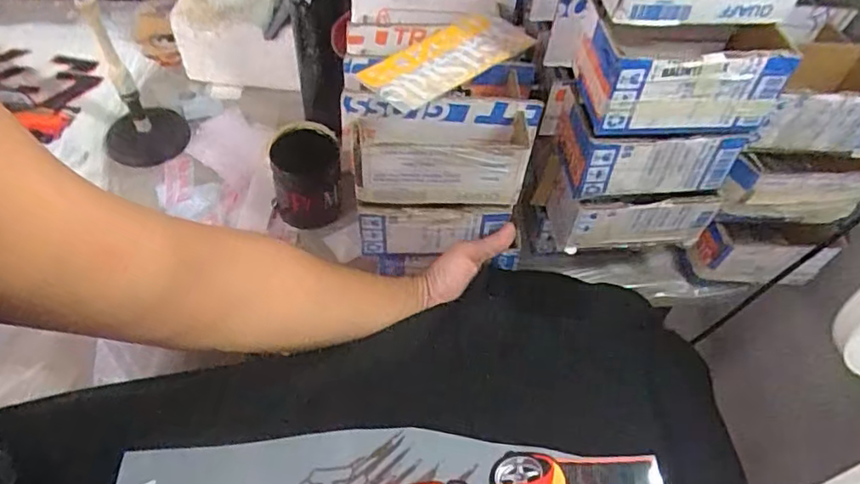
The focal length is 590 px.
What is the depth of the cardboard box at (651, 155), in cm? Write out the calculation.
Endpoints: (556, 133), (727, 175)
Real span ≈ 17.7 cm
Span in the image = √((727 − 556)² + (175 − 133)²) = 176 px
Distance from the camera = focal length × real span / span in the image = 590 × 17.7 / 176 = 59.3 cm
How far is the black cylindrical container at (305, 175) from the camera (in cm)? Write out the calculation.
Endpoints: (306, 121), (305, 229)
Real span ≈ 13.5 cm
Span in the image = √((306 − 305)² + (229 − 121)²) = 108 px
Distance from the camera = focal length × real span / span in the image = 590 × 13.5 / 108 = 73.8 cm
